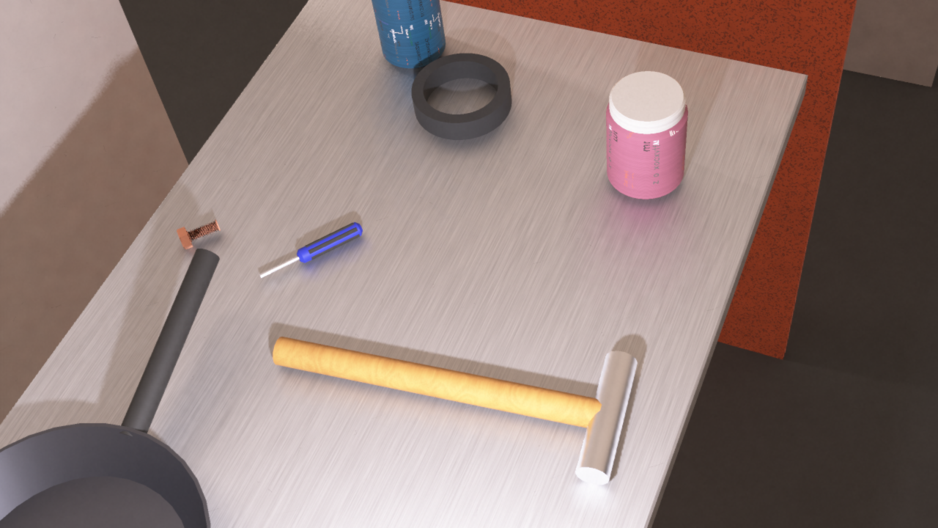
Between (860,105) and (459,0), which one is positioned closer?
(459,0)

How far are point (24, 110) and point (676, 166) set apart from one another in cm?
83.4

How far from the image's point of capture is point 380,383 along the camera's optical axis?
99.5cm

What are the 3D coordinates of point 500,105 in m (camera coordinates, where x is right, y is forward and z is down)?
(0.031, 1.166, -0.156)

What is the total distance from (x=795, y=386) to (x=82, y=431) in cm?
132.8

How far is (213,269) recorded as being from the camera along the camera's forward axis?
1025mm

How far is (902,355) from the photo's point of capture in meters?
1.988

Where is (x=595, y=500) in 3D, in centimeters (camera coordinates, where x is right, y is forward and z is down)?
(9.9, 92.6, 18.5)

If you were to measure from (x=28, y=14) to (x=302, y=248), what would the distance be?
0.573 meters

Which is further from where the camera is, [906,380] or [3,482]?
[906,380]

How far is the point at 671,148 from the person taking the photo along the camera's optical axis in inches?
41.43

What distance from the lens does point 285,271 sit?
109.6 centimetres

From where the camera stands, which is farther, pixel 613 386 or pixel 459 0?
pixel 459 0

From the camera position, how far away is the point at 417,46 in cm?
121.5

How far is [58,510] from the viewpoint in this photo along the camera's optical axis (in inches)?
37.92

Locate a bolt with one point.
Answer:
(196, 233)

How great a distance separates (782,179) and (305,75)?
0.748 m

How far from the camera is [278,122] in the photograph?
3.994ft
